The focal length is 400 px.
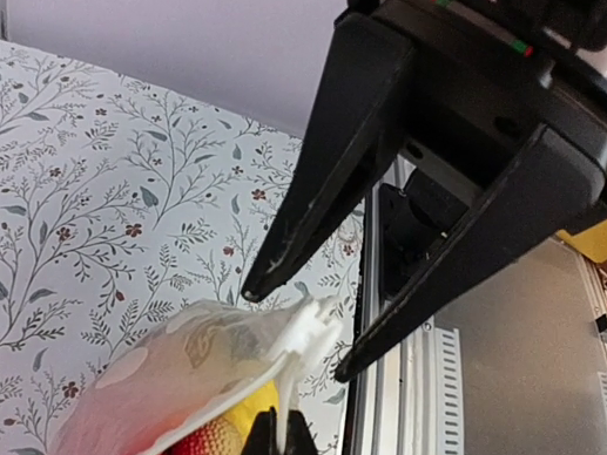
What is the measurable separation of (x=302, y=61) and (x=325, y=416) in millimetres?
484

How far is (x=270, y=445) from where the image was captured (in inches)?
2.96

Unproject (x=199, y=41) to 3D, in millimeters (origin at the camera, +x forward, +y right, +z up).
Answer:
(557, -158, 288)

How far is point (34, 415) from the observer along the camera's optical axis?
0.247m

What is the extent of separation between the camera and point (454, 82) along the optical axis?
0.091 metres

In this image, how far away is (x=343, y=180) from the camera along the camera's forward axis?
10.4 cm

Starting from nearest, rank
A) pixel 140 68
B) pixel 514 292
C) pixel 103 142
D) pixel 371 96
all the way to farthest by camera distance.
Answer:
pixel 371 96
pixel 103 142
pixel 514 292
pixel 140 68

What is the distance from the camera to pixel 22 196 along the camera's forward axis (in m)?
0.361

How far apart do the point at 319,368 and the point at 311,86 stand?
42.1 centimetres

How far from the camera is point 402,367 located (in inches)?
16.05

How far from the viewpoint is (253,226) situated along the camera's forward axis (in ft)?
1.494

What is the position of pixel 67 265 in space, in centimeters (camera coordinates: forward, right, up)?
(34.0, -22.8, -3.8)

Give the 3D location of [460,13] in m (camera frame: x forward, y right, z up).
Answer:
(0.087, 0.041, 0.054)

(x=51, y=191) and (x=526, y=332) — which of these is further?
(x=526, y=332)

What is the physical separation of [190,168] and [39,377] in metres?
0.301

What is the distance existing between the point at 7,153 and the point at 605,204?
0.536 meters

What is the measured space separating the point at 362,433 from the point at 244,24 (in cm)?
54.9

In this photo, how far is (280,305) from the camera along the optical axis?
406mm

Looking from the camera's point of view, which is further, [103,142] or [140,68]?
[140,68]

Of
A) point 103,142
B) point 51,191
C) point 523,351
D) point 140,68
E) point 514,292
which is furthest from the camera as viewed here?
point 140,68

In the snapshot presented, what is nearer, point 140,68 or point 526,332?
point 526,332

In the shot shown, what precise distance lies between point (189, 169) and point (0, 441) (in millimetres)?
365

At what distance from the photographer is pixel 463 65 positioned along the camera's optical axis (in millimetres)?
84
